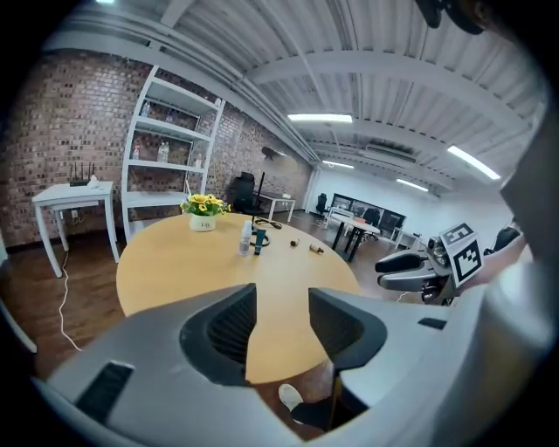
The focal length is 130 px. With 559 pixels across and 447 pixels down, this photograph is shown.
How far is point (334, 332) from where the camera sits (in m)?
0.073

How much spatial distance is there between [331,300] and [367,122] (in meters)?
3.602

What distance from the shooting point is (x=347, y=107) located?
7.029 feet

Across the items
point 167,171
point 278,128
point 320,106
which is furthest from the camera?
point 278,128

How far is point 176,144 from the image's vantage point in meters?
1.529

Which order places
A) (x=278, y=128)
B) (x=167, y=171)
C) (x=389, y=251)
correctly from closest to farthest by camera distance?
(x=167, y=171), (x=278, y=128), (x=389, y=251)

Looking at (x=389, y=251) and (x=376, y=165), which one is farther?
(x=376, y=165)

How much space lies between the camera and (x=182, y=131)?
1105mm

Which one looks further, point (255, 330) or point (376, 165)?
point (376, 165)

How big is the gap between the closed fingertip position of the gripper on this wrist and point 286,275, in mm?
377

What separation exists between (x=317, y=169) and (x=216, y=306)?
6414 millimetres

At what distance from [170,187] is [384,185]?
681.2 centimetres

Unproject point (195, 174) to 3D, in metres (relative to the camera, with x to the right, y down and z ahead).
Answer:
(-1.525, -0.774, 1.982)

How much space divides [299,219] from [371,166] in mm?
3810

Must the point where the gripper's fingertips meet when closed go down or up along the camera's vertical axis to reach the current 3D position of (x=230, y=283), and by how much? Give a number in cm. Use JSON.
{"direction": "down", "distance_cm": 13.7}

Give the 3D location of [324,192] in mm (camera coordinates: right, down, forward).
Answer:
(1942, -1227, 5967)

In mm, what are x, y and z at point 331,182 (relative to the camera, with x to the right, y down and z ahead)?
(2227, -1687, 5754)

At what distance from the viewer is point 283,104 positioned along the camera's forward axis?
257.8cm

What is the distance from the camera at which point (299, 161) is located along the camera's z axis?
5015mm

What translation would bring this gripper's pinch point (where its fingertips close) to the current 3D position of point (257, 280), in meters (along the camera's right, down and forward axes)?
(-0.090, 0.145, 0.283)

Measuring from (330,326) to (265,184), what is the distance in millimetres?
3844

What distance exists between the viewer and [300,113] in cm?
202.8

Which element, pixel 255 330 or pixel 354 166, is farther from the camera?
pixel 354 166

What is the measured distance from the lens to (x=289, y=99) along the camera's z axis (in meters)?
2.358

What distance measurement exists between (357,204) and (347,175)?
1.358 meters

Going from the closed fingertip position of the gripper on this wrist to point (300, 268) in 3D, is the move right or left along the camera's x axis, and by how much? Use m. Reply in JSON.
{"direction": "right", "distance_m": 0.062}

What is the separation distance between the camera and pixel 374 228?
2.346 meters
